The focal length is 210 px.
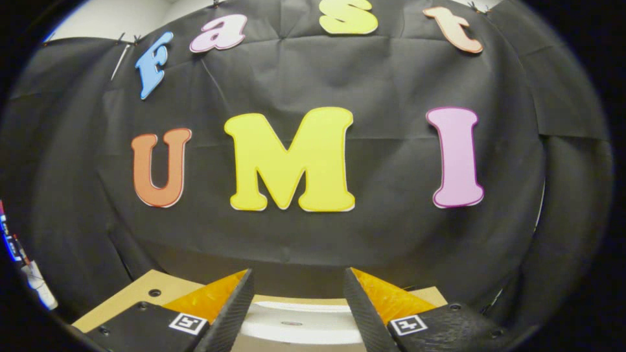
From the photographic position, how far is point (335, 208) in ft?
1.732

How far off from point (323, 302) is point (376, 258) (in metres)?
0.250

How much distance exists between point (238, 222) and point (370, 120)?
0.485 meters

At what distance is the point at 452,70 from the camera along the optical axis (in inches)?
17.17

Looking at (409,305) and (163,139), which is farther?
(163,139)

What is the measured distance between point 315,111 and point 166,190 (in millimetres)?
557

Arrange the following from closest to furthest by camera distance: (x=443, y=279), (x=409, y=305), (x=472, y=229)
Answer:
1. (x=409, y=305)
2. (x=472, y=229)
3. (x=443, y=279)

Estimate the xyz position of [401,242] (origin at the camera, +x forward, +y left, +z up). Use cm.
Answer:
(50.5, -24.5, -20.3)

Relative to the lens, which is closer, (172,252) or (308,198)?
(308,198)

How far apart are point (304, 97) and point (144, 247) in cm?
89.7

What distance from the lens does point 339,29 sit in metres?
0.492

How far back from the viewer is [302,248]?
0.547 m

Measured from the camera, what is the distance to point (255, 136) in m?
0.529

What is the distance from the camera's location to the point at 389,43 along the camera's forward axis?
478mm

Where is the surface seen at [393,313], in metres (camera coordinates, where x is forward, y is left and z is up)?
(0.077, -0.042, -0.078)

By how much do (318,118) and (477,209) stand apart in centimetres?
55.1

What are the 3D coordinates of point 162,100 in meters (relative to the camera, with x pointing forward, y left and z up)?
(0.559, 0.541, 0.322)

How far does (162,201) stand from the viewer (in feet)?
1.871

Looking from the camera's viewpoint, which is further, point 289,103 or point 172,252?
point 172,252

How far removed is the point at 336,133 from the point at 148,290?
93.2 centimetres

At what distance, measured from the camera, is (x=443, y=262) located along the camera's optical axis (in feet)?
1.659

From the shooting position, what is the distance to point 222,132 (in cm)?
54.7

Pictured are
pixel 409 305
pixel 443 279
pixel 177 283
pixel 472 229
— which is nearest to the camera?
pixel 409 305
